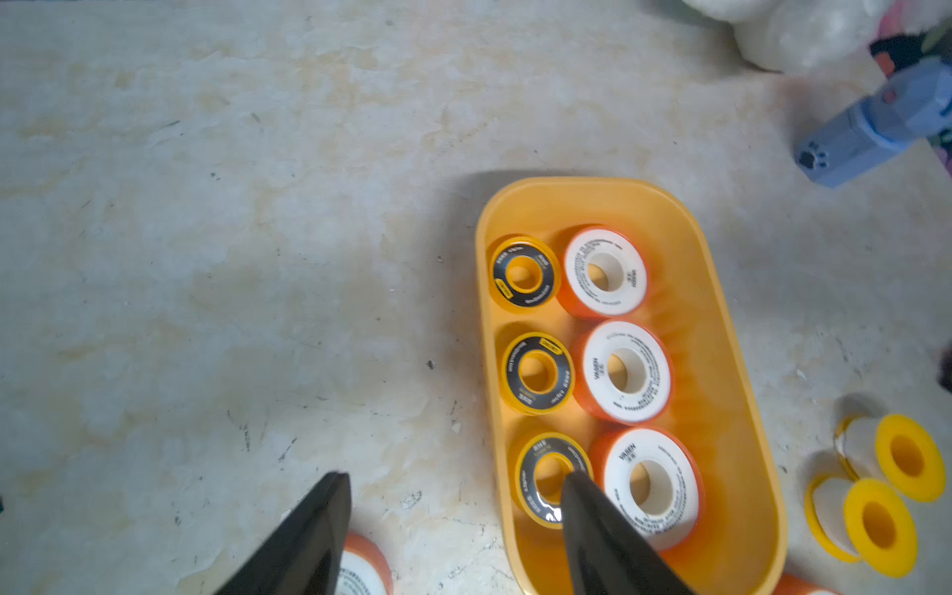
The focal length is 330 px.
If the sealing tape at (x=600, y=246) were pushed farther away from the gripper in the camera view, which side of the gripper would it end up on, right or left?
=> Right.
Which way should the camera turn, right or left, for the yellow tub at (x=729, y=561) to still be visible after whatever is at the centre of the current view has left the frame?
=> Right.
